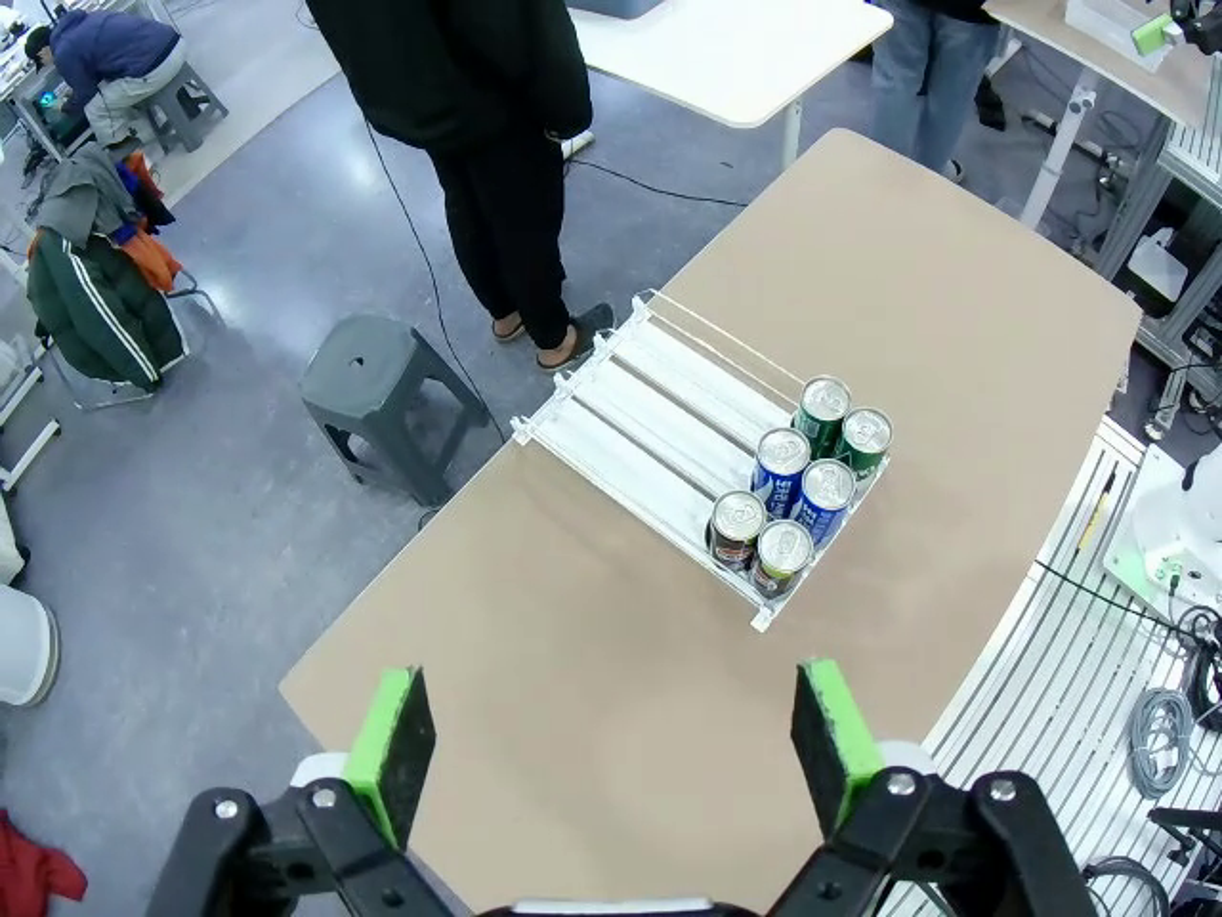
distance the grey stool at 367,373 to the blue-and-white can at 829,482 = 1.17 m
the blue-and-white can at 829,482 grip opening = 0.05 m
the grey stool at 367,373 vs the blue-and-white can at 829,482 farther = the grey stool
